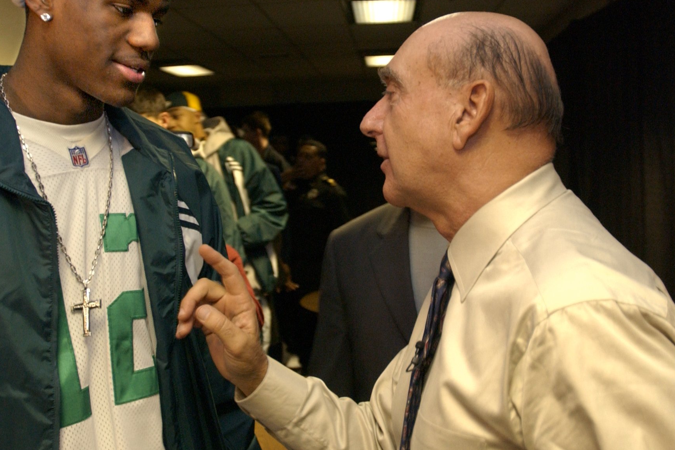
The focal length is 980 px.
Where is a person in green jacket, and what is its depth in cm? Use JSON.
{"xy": [251, 213], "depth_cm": 309.5}
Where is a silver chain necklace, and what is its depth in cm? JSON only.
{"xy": [59, 237], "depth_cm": 129.7}
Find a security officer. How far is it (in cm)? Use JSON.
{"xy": [307, 242], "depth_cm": 416.9}
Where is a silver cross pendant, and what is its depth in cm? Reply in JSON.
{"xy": [86, 309], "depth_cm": 128.4}
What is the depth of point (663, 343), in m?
0.983
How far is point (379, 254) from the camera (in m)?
1.708
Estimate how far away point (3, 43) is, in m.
3.339
